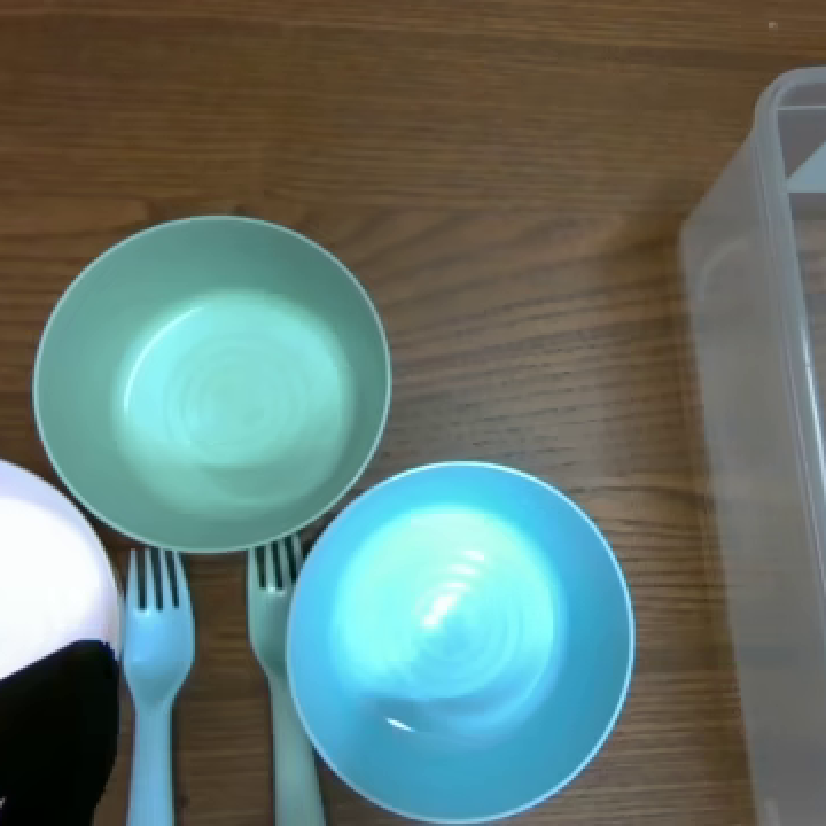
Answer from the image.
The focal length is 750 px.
Suppose I rotate this shot 90° counterclockwise to make it portrait. Will the green cup at (216, 365) sit lower or higher in the frame than the blue cup at (462, 609)? Answer in JSON. -> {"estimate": "lower"}
Would pushing the green cup at (216, 365) toward the gripper mean moving it rightward in the camera's view? Answer in JSON. -> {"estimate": "yes"}
